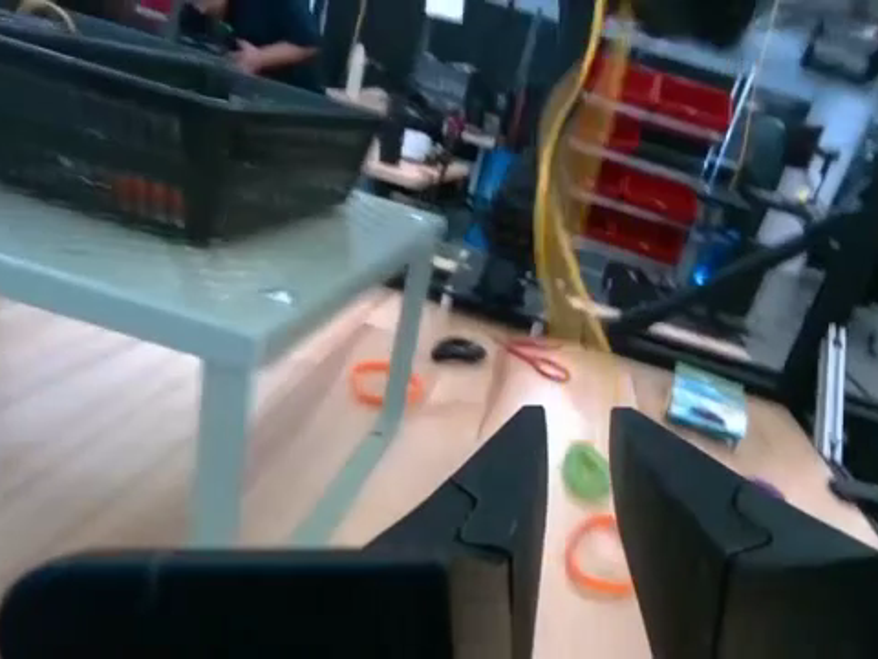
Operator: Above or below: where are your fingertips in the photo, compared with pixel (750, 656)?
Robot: Above
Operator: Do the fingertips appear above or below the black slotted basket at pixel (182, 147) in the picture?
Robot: Below
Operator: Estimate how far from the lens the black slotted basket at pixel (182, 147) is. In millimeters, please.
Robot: Roughly 198 mm
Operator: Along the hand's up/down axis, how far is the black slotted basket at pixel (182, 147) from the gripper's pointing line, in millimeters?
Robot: 47 mm up
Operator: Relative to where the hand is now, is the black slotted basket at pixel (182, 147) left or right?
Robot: Left
